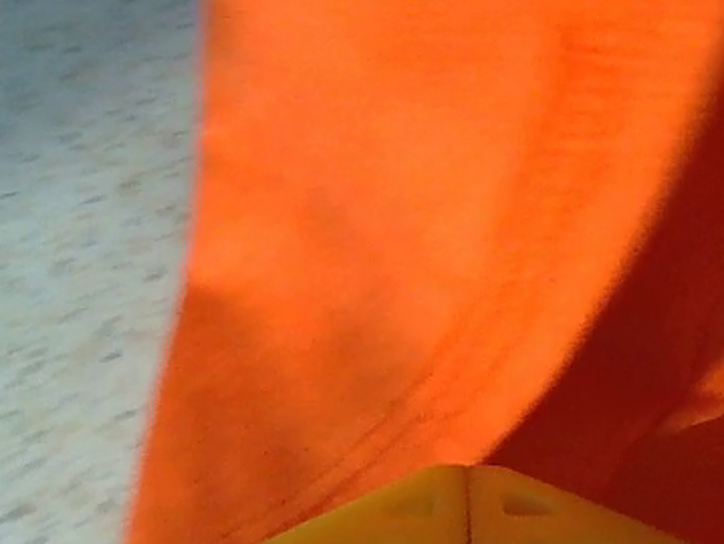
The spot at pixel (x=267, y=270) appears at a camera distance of 7 in.
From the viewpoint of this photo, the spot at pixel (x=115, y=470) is 7 in away.
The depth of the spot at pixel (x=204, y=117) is 8 in.
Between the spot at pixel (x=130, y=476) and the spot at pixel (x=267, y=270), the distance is 2 in.
